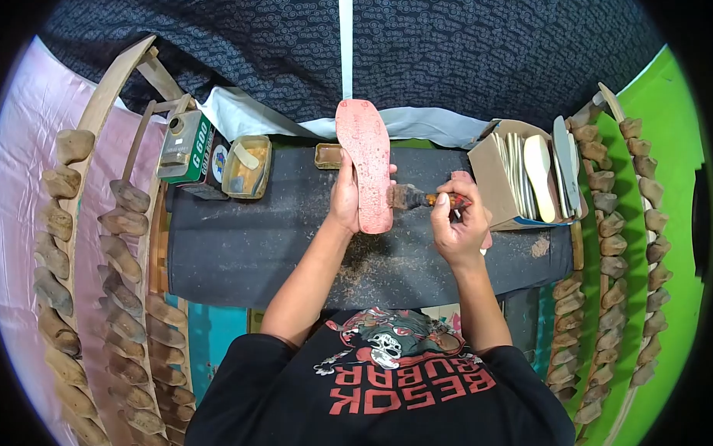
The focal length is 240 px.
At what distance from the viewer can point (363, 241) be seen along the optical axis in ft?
2.066

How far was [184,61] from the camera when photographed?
1.539 ft

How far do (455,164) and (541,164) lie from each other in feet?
0.920

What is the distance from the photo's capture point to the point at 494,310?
0.325 metres

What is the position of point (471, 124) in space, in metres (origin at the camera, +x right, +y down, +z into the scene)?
(0.463, -0.392, 0.808)

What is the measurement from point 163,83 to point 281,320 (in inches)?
29.33

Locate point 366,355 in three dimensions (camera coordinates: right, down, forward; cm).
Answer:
(1.4, 16.9, 27.1)

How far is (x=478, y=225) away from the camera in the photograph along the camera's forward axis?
259mm

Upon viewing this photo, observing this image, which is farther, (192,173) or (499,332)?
(192,173)

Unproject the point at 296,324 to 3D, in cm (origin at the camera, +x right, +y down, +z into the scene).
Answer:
(-10.2, 17.5, 37.3)

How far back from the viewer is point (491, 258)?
64.2cm

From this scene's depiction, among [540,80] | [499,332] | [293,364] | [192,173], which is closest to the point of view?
[293,364]

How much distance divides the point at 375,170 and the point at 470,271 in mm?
223

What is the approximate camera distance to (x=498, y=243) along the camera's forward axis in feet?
2.126

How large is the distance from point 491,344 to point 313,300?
0.326 m

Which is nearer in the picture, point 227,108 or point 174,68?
point 174,68

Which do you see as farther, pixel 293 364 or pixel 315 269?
pixel 315 269

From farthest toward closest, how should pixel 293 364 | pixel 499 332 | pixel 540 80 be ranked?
pixel 540 80 → pixel 499 332 → pixel 293 364

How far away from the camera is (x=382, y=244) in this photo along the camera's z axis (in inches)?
24.90

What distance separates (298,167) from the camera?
65.3cm

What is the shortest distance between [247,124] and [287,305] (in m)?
0.705

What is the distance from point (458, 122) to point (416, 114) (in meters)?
0.175

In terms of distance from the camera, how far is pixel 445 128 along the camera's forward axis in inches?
34.57
